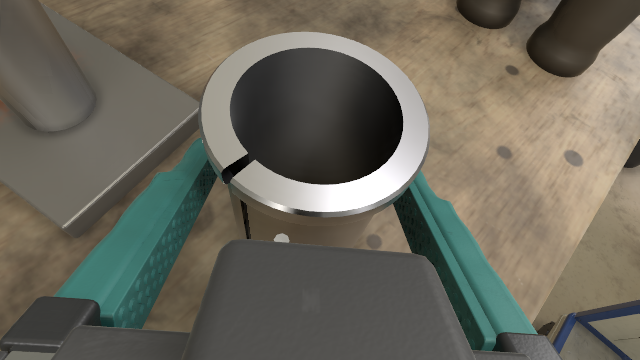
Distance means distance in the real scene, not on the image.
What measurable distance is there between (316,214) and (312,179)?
104 mm

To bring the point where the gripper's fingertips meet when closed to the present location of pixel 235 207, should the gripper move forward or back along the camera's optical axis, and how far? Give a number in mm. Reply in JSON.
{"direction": "back", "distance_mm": 43}

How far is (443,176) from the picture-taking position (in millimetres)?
231

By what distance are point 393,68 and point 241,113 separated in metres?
0.052

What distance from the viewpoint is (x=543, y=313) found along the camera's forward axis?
44.09 inches

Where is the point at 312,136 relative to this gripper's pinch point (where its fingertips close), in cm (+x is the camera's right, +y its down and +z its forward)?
(0.3, -1.2, -1.1)

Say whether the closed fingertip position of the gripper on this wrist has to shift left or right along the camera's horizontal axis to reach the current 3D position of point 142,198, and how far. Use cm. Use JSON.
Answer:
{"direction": "left", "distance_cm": 4.9}

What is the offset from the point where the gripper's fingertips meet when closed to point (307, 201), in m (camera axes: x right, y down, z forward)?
(0.003, 0.013, -0.081)

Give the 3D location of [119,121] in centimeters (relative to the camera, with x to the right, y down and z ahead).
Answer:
(-11.5, -3.4, 20.2)

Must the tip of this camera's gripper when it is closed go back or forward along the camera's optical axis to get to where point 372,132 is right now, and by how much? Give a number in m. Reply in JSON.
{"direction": "back", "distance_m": 0.037}

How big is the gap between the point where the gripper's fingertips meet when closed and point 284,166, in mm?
15

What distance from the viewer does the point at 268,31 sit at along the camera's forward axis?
0.910ft

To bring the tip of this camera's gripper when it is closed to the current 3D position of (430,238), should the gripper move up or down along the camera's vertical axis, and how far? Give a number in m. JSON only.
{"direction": "down", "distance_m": 0.027}

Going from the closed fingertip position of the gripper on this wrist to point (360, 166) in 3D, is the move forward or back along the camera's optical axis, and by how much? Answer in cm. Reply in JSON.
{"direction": "back", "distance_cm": 1.8}

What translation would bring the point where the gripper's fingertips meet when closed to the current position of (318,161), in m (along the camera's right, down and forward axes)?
(0.005, -0.001, 0.005)

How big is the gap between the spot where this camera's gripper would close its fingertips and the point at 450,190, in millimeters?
108

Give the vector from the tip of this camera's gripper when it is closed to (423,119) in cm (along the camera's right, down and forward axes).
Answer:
(3.7, -1.0, -6.3)

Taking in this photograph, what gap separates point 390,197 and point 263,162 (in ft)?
0.275

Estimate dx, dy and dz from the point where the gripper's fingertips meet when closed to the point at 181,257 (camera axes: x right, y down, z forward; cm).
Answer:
(-6.7, 4.9, 1.7)

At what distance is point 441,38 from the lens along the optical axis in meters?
0.300
